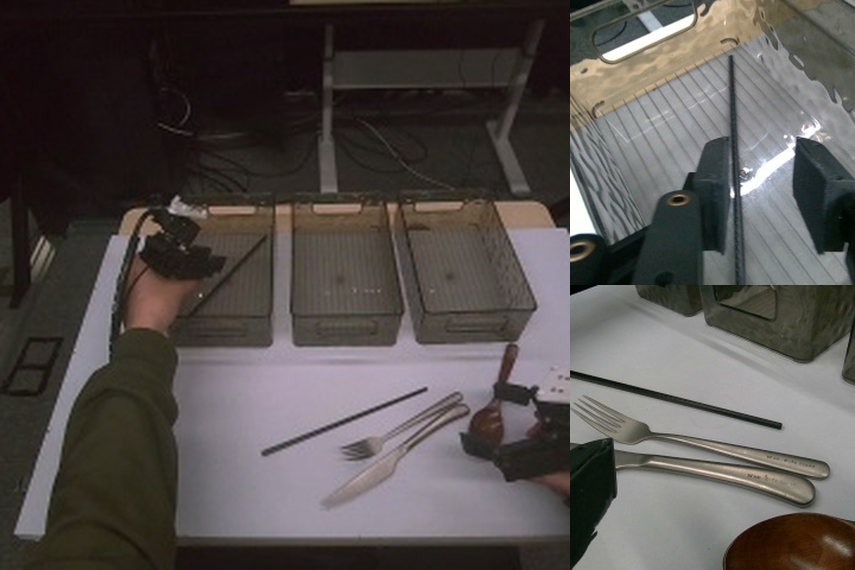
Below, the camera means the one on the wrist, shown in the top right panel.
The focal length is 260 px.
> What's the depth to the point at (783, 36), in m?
~0.186 metres.
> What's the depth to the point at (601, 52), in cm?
~21.0 centimetres.
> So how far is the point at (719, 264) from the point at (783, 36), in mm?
~165 millimetres.
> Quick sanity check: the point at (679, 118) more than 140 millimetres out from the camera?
Yes.
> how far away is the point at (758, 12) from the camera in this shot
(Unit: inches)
~7.9 inches.
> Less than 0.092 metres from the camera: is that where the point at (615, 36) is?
No.
